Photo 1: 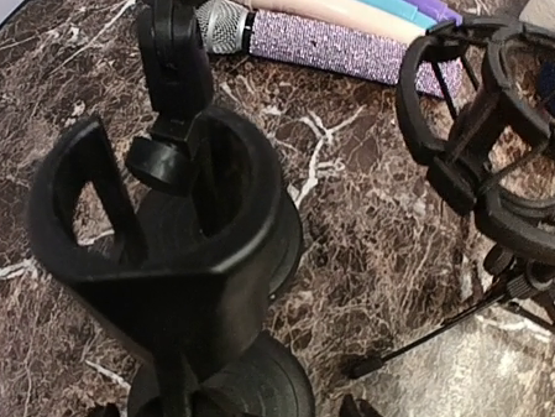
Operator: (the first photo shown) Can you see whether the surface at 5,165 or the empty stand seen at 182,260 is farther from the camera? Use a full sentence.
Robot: Comparing the surface at 5,165 with the empty stand seen at 182,260, the object at greater depth is the surface at 5,165.
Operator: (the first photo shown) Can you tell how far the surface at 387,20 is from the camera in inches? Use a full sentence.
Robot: Measured from the camera, the surface at 387,20 is 14in away.
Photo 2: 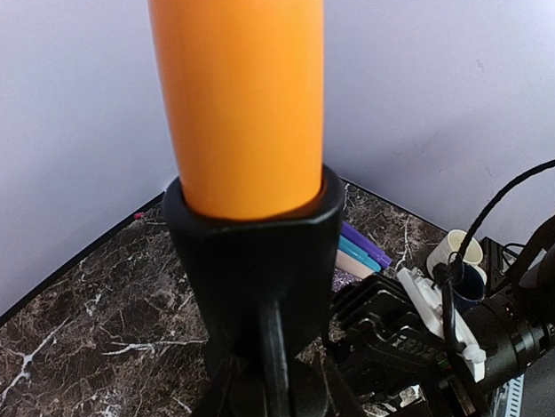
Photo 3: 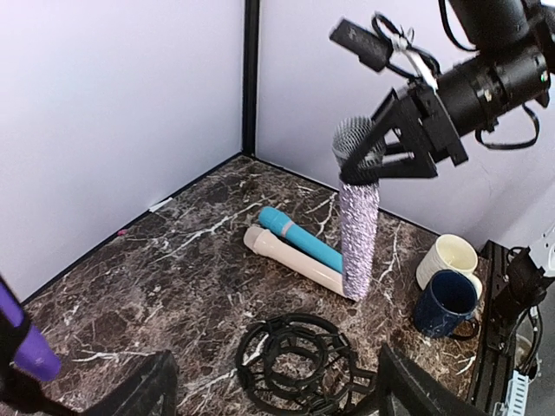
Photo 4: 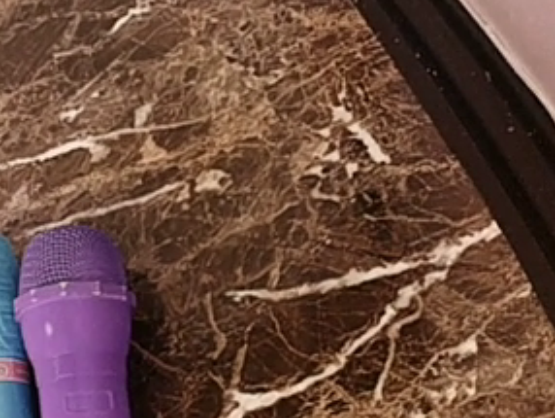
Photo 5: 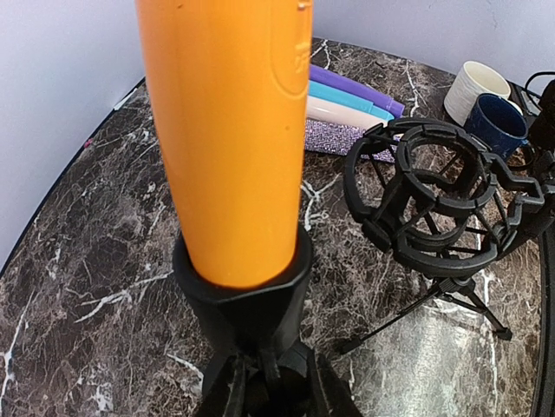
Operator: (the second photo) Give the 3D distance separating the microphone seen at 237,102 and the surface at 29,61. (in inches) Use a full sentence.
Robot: The straight-line distance between the microphone seen at 237,102 and the surface at 29,61 is 17in.
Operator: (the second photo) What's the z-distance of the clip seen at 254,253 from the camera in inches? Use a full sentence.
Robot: The clip seen at 254,253 sits 2in from the camera.
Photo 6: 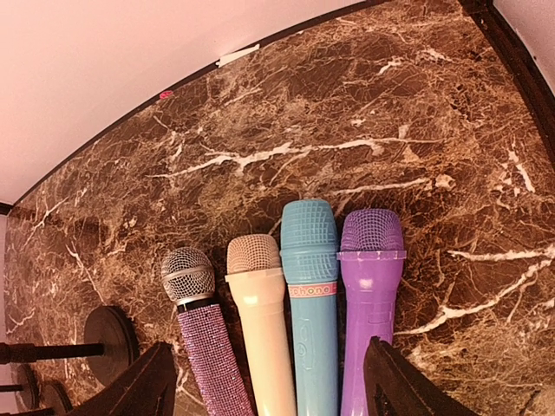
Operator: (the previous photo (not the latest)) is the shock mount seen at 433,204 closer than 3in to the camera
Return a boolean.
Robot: False
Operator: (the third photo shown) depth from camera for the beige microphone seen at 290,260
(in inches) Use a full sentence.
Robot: From the lens, the beige microphone seen at 290,260 is about 20in away.
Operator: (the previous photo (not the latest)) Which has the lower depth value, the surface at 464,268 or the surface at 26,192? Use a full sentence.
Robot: For the surface at 464,268 versus the surface at 26,192, closer to the camera is the surface at 464,268.
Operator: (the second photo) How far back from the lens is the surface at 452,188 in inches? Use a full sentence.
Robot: In camera coordinates, the surface at 452,188 has a depth of 27in.
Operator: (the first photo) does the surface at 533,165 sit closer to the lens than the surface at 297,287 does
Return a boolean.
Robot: False
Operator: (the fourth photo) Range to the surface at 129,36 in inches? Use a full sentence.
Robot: Along the camera's viewing axis, the surface at 129,36 is 14in out.
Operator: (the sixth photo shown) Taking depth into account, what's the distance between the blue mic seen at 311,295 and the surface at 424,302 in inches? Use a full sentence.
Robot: The estimated distance from the surface at 424,302 to the blue mic seen at 311,295 is 4in.
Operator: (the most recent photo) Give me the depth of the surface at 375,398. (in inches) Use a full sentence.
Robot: The surface at 375,398 sits 3in from the camera.
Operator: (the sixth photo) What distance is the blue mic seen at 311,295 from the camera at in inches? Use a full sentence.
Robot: The depth of the blue mic seen at 311,295 is 8in.
